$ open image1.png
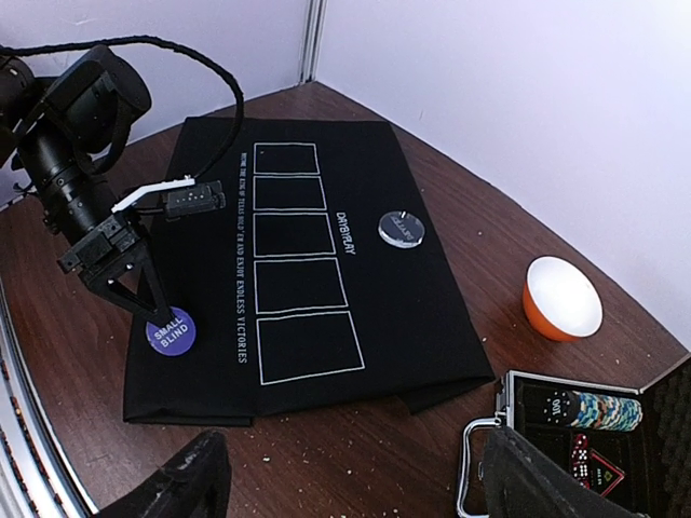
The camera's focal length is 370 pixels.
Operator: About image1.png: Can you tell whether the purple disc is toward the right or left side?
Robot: left
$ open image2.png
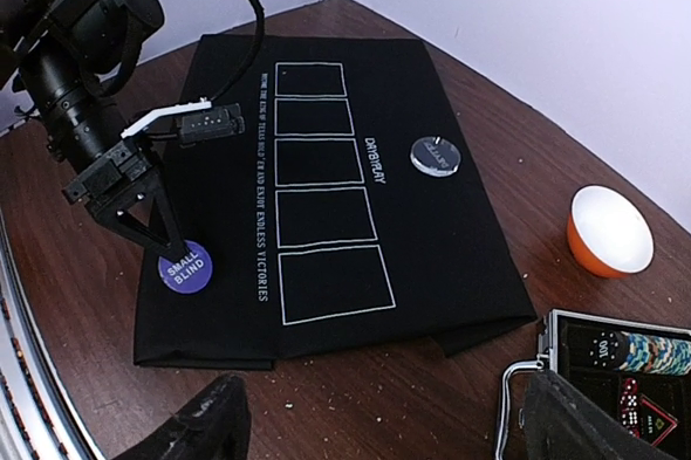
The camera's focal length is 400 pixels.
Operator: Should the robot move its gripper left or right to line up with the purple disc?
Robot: left
